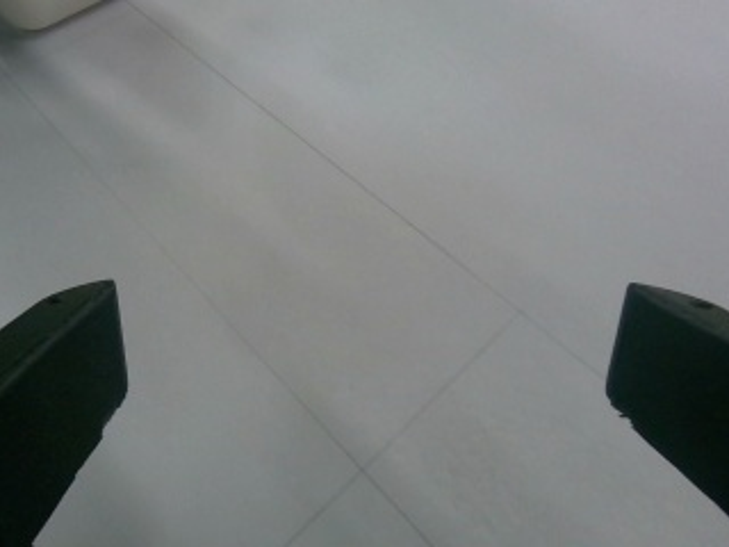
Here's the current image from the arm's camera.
| nearer the camera, the point at (547,379) or the point at (711,28) | point at (547,379) |
| the point at (413,518) depth from viewpoint (mm) | 175 |
| distance camera to the point at (611,219) (mm) | 242 |
| distance from the point at (383,142) to the point at (413,518) (mm) | 178 |
| the point at (331,256) z-depth (mm) | 227 |
| line length the point at (611,219) to the point at (331,256) (mm) | 132 |
| more distant of the point at (295,475) / the point at (383,142) | point at (383,142) |
| 3D dist the point at (711,28) to the point at (547,379) (mm) | 257 |
